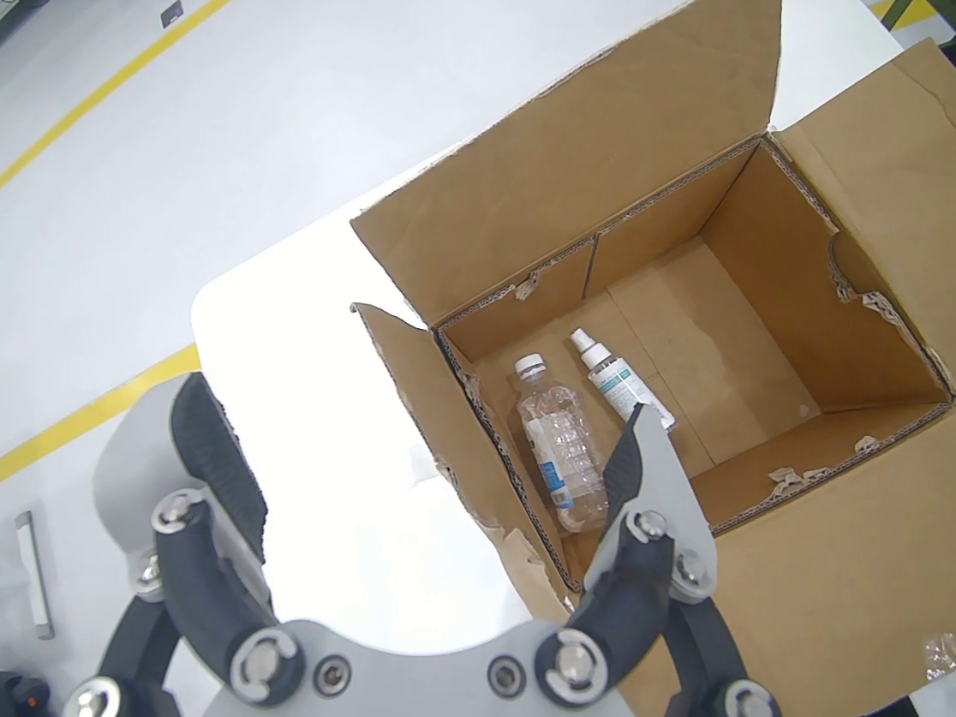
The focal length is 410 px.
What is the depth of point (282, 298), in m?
0.583
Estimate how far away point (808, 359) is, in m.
0.378
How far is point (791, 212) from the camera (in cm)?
31.1
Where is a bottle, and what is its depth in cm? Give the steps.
Pixel: (554, 422)
Opposite edges: (529, 354), (594, 529)
Size in pixels = √((594 - 529)² + (529 - 354)²) = 187 px
Physical size ≈ 18.6 cm
Depth = focal length × physical size / size in pixels = 410 × 18.6 / 187 = 40.8 cm
